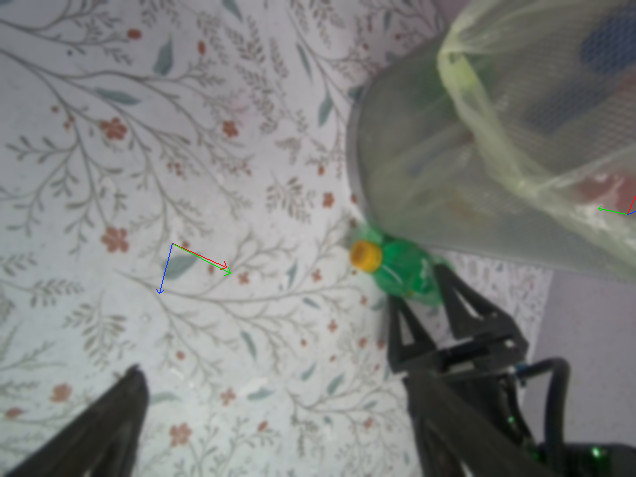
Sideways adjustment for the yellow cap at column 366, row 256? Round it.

Probably 8 centimeters to the right.

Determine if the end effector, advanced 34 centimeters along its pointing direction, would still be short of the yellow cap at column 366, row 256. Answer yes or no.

No

